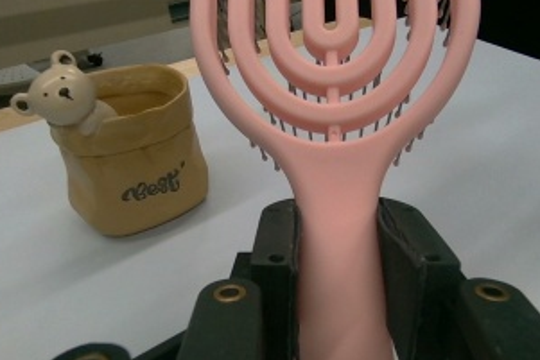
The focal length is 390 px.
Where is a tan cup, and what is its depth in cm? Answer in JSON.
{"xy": [135, 165], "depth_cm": 20.9}
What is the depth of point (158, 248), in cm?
23.3
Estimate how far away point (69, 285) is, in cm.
21.3
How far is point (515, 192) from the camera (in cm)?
26.6
